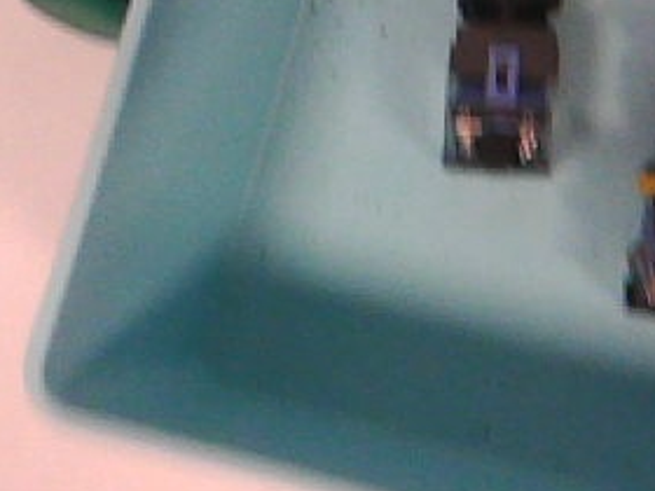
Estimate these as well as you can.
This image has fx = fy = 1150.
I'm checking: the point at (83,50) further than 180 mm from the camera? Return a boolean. True
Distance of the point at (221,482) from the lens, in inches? Somewhere near 13.6 in.
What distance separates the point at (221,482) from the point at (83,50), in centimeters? Approximately 14.1 cm.
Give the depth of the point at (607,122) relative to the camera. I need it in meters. Looks like 0.337 m.
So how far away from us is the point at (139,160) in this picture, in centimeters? 27.2 cm.
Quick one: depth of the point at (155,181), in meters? The depth is 0.283 m.
